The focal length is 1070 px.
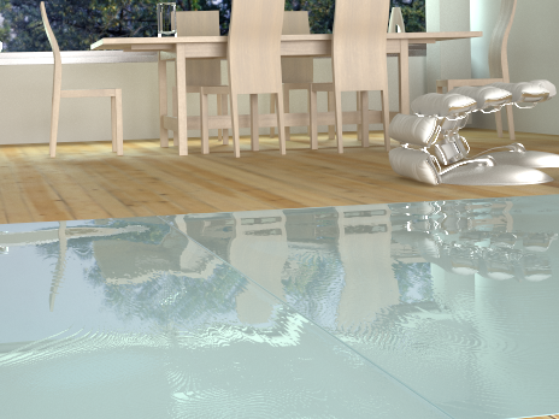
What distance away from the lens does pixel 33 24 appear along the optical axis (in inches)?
348

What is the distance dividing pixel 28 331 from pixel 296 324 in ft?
1.74

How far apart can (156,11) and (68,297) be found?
6985mm

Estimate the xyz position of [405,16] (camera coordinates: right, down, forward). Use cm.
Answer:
(115, -177, 977)

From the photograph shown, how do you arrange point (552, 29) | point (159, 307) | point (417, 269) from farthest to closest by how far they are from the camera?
point (552, 29) → point (417, 269) → point (159, 307)

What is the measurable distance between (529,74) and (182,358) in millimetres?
7034

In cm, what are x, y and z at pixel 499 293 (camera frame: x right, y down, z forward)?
(48, 18, 242)

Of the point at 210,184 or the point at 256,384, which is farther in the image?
the point at 210,184

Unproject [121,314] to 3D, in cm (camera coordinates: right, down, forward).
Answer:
(-33, 22, 225)

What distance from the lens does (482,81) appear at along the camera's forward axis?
7.58 meters

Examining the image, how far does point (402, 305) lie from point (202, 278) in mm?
553

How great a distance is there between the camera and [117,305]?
7.67 ft

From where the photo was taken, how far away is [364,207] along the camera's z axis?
3970 mm

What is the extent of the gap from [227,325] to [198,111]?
6.86 m

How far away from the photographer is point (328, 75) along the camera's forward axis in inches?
361

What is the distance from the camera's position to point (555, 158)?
556 centimetres

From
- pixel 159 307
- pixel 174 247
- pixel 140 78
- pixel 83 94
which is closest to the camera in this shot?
pixel 159 307

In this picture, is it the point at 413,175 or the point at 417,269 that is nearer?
the point at 417,269

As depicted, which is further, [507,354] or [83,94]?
[83,94]

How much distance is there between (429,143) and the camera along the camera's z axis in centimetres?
458

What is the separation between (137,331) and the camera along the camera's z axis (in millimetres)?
2096

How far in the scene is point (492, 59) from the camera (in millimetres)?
7821

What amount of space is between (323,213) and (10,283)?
4.84 ft
